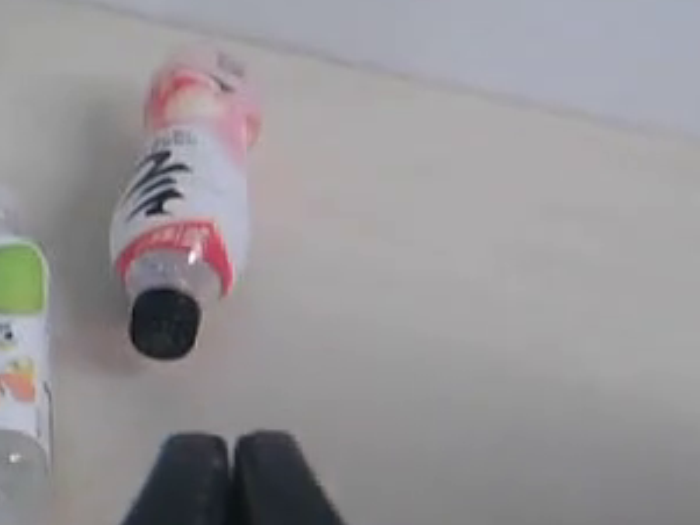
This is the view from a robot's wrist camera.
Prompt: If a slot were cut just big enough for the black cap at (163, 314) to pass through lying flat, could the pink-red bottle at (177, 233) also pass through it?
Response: no

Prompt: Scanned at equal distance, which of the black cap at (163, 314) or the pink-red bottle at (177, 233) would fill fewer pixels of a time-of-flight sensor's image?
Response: the black cap

